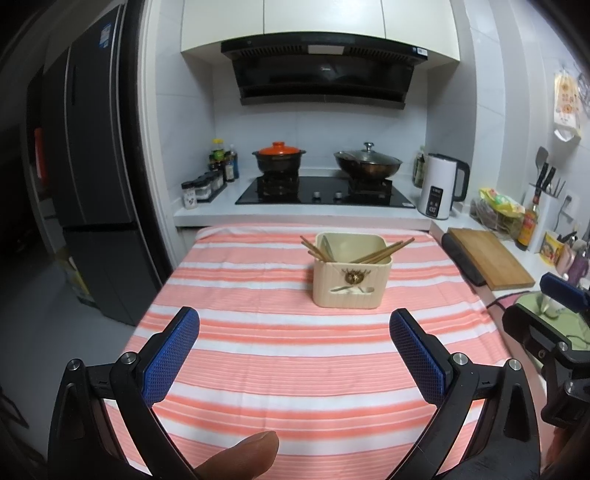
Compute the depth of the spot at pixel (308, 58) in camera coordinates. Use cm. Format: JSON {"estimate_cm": 78.6}
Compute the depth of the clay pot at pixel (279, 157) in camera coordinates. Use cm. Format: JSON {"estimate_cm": 92.1}
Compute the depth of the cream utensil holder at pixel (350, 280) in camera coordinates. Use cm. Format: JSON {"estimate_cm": 44.0}
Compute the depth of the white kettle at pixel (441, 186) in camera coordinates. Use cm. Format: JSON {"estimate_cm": 68.8}
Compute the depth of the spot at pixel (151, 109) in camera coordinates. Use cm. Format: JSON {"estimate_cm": 58.2}
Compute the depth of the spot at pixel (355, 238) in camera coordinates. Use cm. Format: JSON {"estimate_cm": 52.9}
